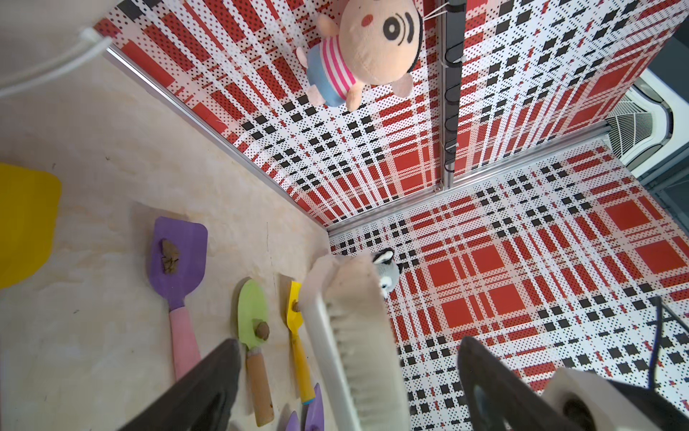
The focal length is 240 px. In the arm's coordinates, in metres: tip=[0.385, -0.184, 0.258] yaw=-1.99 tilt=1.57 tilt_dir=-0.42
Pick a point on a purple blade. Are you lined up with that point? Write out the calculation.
Purple blade: at (187, 234)
Where the gripper would land if lowered straight down: below the image
Error right in the image ≈ -0.017 m
Error up in the image ≈ 0.206 m
Image right, in the arm's axes = (cos(yaw), sin(yaw)) = (cos(-1.99), sin(-1.99)) = (-0.407, -0.913)
Image up, in the arm's axes = (-sin(yaw), cos(yaw)) = (0.913, -0.407)
Move = error right × image right + error up × image up = -0.017 × (-0.407, -0.913) + 0.206 × (0.913, -0.407) = (0.195, -0.068) m
New position = tip + move = (0.385, -0.184) + (0.195, -0.068) = (0.580, -0.252) m
Length of the move = √(0.195² + (-0.068)²) = 0.207 m
Lined up (within 0.02 m)? 0.207 ≥ 0.02, so no
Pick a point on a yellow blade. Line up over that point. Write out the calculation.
Yellow blade: at (293, 327)
Where the gripper would land if lowered straight down: below the image
Error right in the image ≈ 0.245 m
Error up in the image ≈ 0.273 m
Image right, in the arm's axes = (cos(yaw), sin(yaw)) = (cos(-1.99), sin(-1.99)) = (-0.407, -0.913)
Image up, in the arm's axes = (-sin(yaw), cos(yaw)) = (0.913, -0.407)
Move = error right × image right + error up × image up = 0.245 × (-0.407, -0.913) + 0.273 × (0.913, -0.407) = (0.150, -0.335) m
New position = tip + move = (0.385, -0.184) + (0.150, -0.335) = (0.535, -0.519) m
Length of the move = √(0.150² + (-0.335)²) = 0.367 m
Lined up before the move (within 0.02 m)? 0.367 ≥ 0.02, so no
